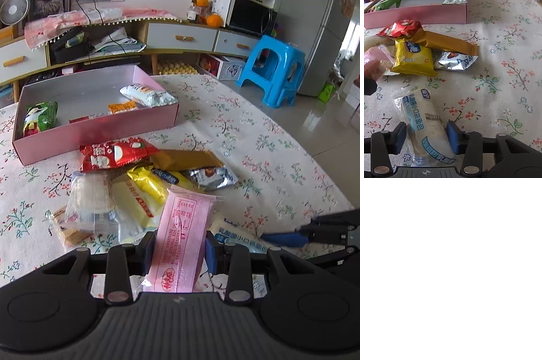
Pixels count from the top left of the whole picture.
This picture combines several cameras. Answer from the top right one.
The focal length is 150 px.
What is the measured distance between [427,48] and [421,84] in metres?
0.059

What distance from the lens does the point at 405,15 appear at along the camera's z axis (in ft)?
0.931

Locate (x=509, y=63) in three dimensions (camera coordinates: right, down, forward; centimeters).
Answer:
(8.6, -3.7, 21.9)

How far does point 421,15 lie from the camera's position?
284mm

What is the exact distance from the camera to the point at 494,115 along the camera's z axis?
0.172 m

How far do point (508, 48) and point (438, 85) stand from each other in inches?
5.35

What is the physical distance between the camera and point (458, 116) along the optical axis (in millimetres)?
174

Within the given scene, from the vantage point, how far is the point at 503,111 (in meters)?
0.174

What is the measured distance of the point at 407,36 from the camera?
0.755ft

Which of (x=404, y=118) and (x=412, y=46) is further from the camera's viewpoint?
(x=412, y=46)

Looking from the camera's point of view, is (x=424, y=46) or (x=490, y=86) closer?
(x=490, y=86)

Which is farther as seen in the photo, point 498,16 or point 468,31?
point 498,16

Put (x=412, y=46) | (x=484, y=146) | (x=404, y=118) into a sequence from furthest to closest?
(x=412, y=46), (x=404, y=118), (x=484, y=146)

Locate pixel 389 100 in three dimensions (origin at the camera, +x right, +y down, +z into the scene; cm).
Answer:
(-8.3, 1.6, 19.0)

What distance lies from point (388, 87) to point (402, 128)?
0.371 ft

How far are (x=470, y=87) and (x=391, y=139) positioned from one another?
5.14 inches

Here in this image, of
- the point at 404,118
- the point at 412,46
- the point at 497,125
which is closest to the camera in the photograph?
the point at 404,118

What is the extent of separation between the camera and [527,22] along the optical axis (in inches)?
11.52

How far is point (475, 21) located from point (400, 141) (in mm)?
279

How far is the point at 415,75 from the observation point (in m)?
0.213

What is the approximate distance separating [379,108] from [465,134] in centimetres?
13.5

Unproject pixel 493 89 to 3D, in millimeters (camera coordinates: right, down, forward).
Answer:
(52, 0, 193)

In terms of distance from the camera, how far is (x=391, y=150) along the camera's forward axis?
83 millimetres
